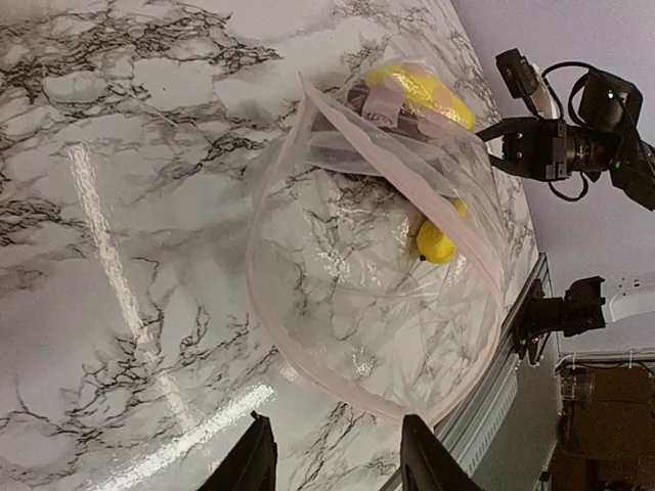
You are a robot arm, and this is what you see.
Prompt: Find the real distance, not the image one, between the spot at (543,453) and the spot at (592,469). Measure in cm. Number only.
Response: 227

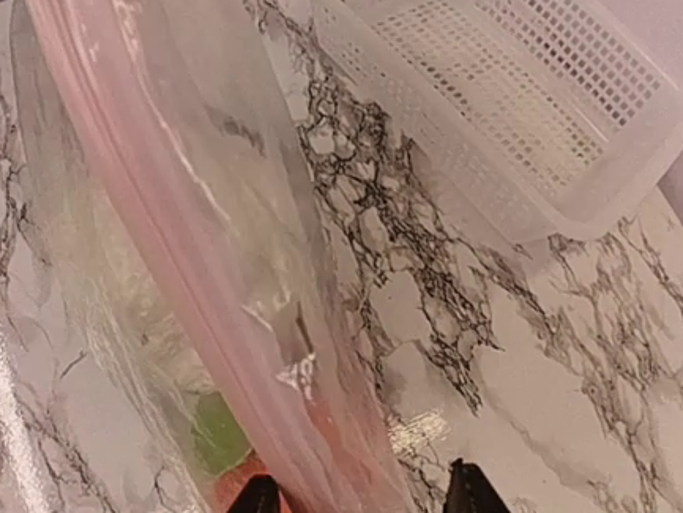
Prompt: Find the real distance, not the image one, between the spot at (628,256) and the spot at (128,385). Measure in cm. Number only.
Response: 45

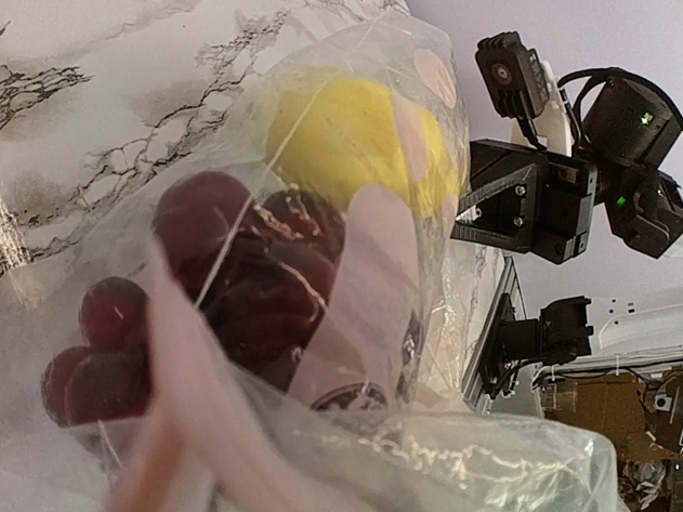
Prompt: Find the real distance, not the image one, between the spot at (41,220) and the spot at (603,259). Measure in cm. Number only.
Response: 78

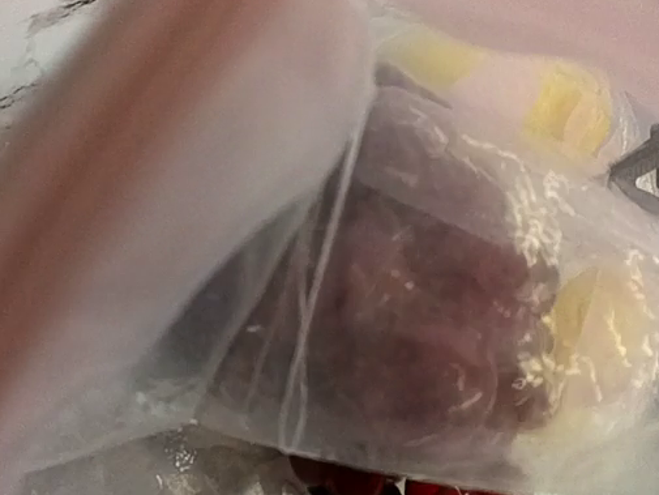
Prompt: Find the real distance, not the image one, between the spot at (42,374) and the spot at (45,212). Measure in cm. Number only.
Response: 4

